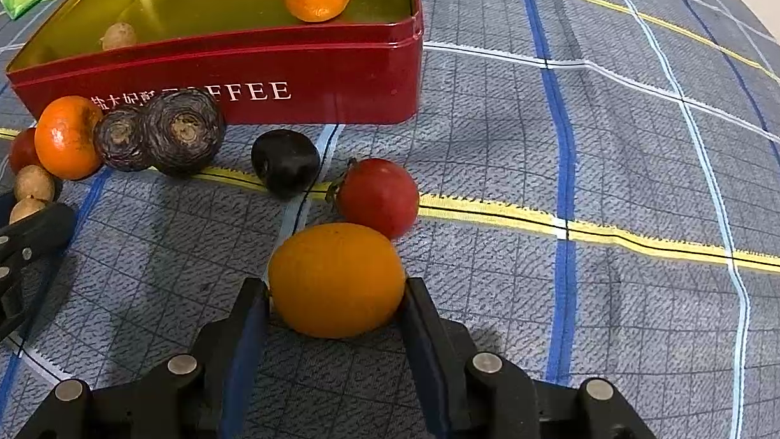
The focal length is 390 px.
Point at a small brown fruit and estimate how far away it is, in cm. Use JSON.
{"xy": [35, 183], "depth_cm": 15.1}
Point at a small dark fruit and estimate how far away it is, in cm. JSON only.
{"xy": [287, 160], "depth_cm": 14.2}
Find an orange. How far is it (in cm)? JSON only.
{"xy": [336, 278], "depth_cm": 10.3}
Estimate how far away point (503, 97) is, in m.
0.177
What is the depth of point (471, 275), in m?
0.129
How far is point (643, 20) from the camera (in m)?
0.221
